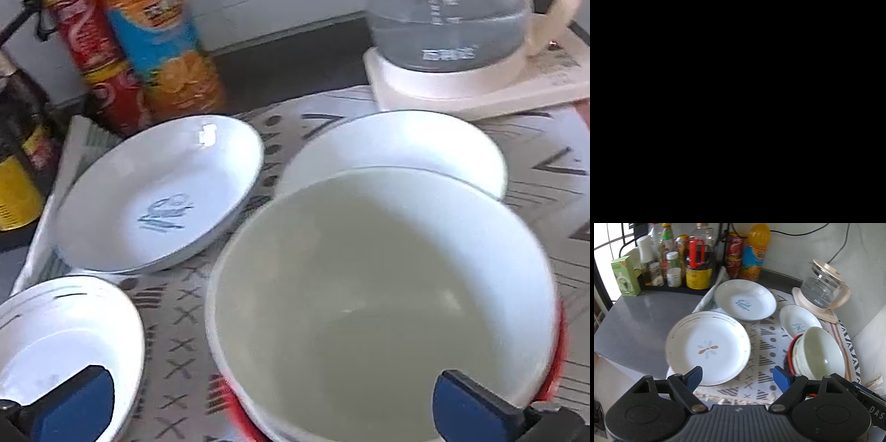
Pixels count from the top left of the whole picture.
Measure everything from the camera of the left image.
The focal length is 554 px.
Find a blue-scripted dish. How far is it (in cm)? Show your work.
Location: (160, 198)
Edge pixels: (61, 258), (259, 138)
Apparent size = √((259 − 61)² + (258 − 138)²) = 232 px
True size ≈ 20.3 cm
Depth = focal length × true size / apparent size = 554 × 20.3 / 232 = 48.5 cm
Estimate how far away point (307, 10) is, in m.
0.59
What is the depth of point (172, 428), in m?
0.34
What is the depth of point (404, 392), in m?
0.28
